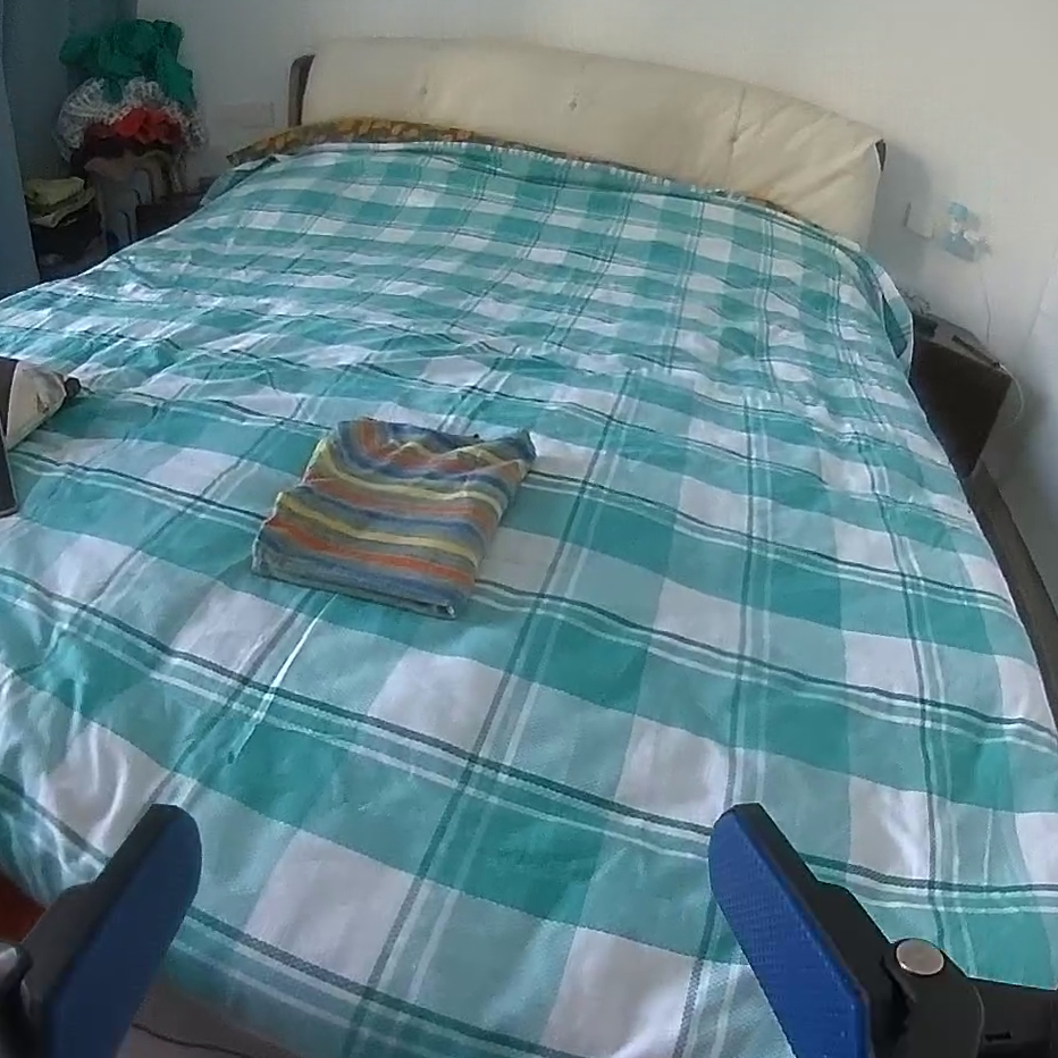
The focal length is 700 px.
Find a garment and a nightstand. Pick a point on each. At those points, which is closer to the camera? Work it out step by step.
Garment: at (393, 513), depth ≈ 61.2 cm
Nightstand: at (960, 385), depth ≈ 136.3 cm
Compare the depths: 61.2 < 136.3
Closer: garment
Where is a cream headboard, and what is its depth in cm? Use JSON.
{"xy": [657, 119], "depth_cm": 137.3}
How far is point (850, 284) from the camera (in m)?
1.279
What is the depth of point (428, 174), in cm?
146.8
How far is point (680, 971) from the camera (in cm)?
34.0
